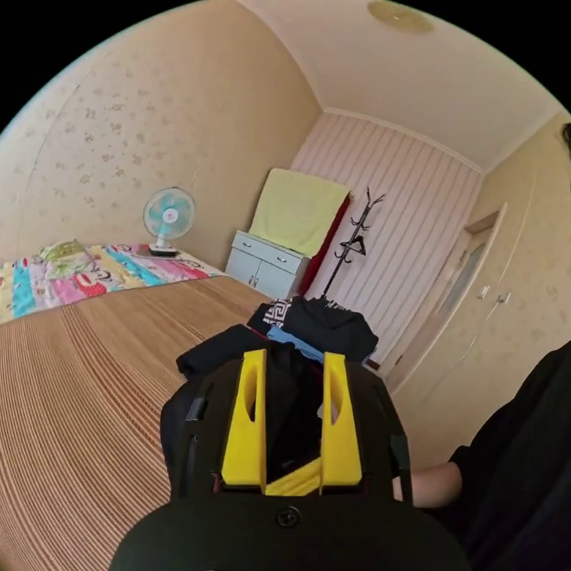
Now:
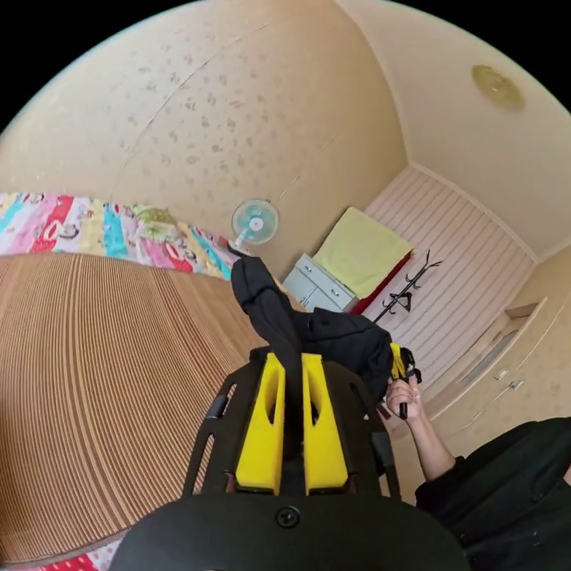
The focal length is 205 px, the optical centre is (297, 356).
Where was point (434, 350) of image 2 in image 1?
[403, 286]
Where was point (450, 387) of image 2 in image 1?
[431, 321]
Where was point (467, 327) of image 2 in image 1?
[430, 255]
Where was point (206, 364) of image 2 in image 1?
[125, 398]
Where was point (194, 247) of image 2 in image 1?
[108, 266]
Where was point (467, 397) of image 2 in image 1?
[453, 327]
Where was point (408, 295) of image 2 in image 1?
[360, 239]
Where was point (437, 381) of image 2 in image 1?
[415, 318]
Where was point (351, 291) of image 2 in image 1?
[298, 252]
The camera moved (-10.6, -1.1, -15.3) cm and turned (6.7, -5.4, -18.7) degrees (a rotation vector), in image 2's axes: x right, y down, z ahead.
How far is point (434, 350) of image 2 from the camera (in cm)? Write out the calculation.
Same point in image 1: (403, 286)
Lens distortion: too large to triangulate
Estimated depth ≈ 213.3 cm
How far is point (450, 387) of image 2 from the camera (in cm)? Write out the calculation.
Same point in image 1: (431, 321)
Lens distortion: too large to triangulate
Estimated depth ≈ 184.5 cm
